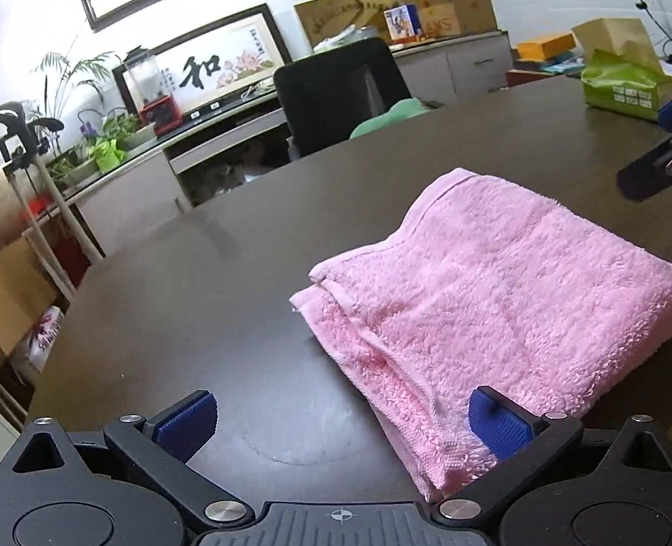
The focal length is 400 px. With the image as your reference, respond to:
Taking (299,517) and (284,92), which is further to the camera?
(284,92)

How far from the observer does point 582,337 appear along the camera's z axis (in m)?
0.139

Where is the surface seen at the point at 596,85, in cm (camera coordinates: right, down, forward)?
(35.8, -27.0, 41.9)

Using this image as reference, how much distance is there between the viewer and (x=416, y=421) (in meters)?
0.147

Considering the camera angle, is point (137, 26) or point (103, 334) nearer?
point (103, 334)

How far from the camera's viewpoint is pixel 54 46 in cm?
139.4

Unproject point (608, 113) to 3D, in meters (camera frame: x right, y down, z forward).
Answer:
(0.368, -0.226, 0.415)

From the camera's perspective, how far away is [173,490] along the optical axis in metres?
0.063

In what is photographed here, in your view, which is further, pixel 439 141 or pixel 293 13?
pixel 293 13

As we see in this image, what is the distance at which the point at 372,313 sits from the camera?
198 mm

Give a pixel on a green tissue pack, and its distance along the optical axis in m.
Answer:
[625, 86], 0.373 m

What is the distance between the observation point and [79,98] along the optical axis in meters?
1.503

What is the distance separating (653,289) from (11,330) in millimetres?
1613

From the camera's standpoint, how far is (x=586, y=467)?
75mm

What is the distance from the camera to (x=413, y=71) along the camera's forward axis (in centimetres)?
152.7

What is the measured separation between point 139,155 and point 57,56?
63.2 centimetres

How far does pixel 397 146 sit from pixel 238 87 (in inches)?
64.51

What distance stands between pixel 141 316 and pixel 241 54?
1871 mm

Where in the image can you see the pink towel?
(500, 302)
